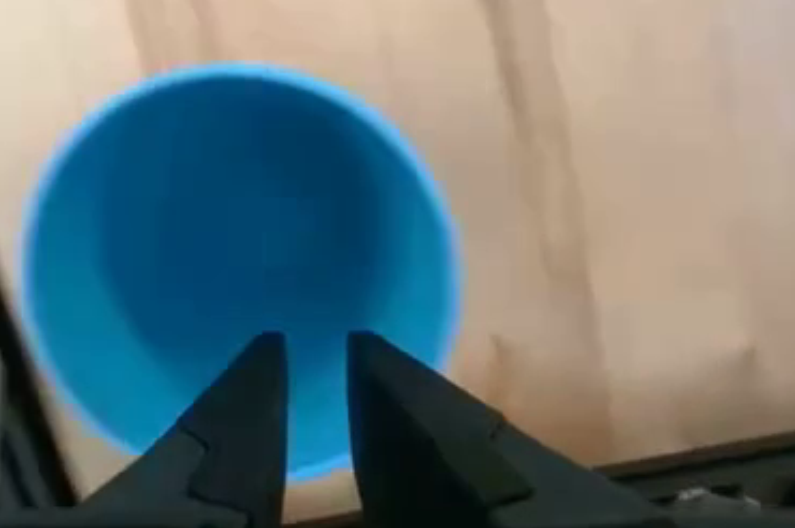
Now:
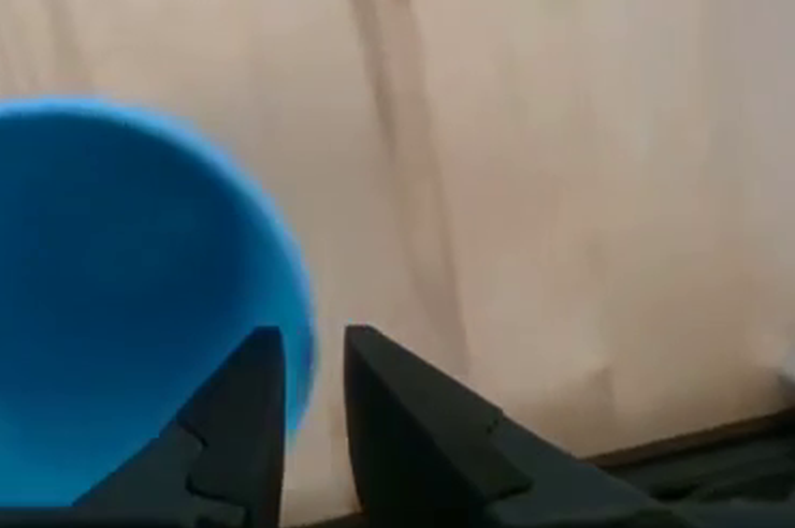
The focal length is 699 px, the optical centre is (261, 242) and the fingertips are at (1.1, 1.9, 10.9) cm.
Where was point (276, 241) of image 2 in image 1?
[425, 220]
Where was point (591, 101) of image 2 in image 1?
[732, 79]
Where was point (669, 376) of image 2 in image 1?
out of view
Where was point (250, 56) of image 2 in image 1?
[381, 42]
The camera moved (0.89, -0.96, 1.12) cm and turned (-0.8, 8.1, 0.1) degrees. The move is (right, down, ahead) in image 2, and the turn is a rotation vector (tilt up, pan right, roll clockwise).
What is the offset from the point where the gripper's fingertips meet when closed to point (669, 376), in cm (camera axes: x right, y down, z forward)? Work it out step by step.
Match in image 1: out of view, so can't triangulate
Depth ≈ 21.6 cm
Right of the camera ≈ 12.8 cm
Down from the camera ≈ 4.2 cm
From the fingertips = (right, down, depth) − fingertips = (12.8, 4.2, 21.6) − (1.1, 1.9, 10.9) = (11.7, 2.3, 10.7) cm
Between the fingers? no
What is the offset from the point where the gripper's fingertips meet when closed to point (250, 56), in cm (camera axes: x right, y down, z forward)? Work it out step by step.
Match in image 1: (381, 42)
Lens distortion: small
With the camera's turn undone = (381, 42) rotated by (0.8, -8.1, -0.1) degrees = (281, 34)
Shift in x = 281 − 250 = 31 px
Pixels from centre = 281 − 261 = 20 px
Depth = (focal length × move right − pixels from centre × move ahead) ÷ shift = (699 × 0.89 − 20 × 1.12) ÷ 31 = (622.11 − 22.4) ÷ 31 = 599.71 ÷ 31 = 19.3 cm
Right of the camera = (x − centre x) × depth ÷ focal length = (250 − 261) × 19.3 ÷ 699 = -0.3 cm
Down from the camera = (y − centre y) × depth ÷ focal length = (56 − 242) × 19.3 ÷ 699 = -5.1 cm
From the fingertips = (right, down, depth) − fingertips = (-0.3, -5.1, 19.3) − (1.1, 1.9, 10.9) = (-1.4, -7.0, 8.4) cm
Between the fingers? no
